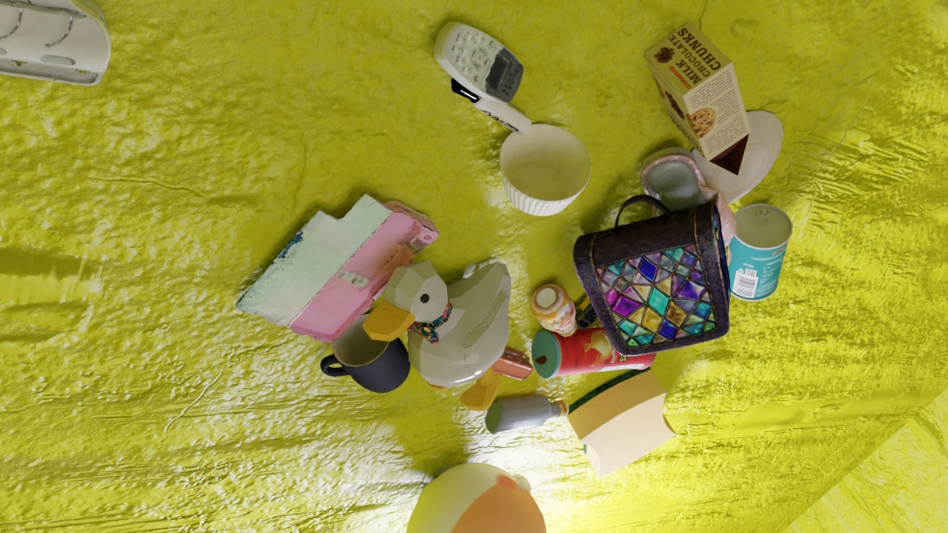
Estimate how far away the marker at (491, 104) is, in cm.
95.1
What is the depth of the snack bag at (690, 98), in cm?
107.2
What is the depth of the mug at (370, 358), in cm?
115.4
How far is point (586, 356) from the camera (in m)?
1.372
